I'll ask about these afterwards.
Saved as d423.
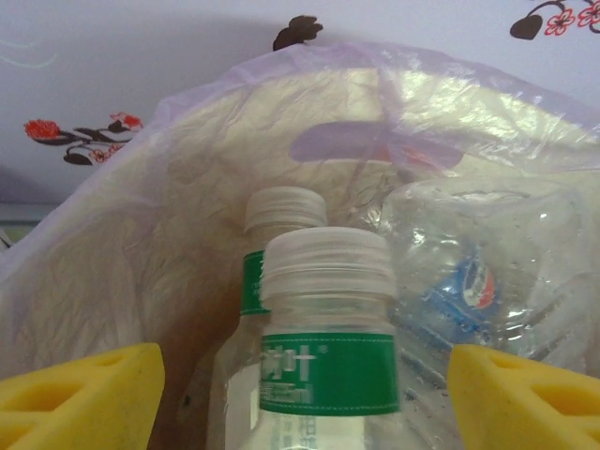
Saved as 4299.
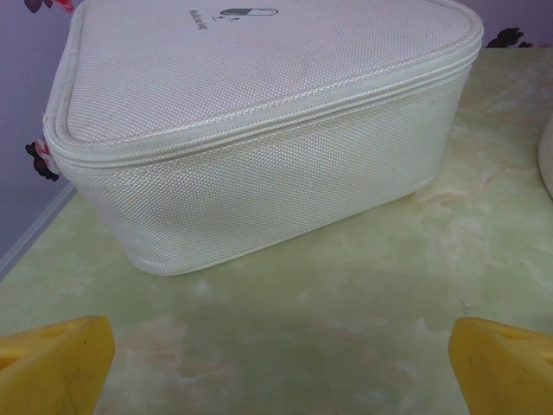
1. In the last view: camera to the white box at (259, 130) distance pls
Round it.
6 inches.
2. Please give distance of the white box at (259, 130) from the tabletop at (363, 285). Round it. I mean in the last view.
4 inches.
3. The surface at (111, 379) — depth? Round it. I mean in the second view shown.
6 inches.
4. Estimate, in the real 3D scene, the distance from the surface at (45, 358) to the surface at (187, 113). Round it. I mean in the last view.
4 inches.
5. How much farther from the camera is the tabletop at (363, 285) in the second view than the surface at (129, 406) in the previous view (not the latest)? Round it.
4 inches.
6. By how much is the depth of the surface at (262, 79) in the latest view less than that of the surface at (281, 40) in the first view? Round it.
4 inches.
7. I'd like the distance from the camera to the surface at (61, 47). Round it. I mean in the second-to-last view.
10 inches.
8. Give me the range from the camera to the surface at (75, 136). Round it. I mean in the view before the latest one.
13 inches.
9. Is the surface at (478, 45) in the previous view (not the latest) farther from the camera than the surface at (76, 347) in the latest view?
Yes.
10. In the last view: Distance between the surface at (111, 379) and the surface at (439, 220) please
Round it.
8 inches.
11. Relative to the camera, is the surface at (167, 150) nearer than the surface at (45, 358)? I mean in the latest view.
No.
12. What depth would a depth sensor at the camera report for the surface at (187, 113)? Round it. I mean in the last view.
6 inches.
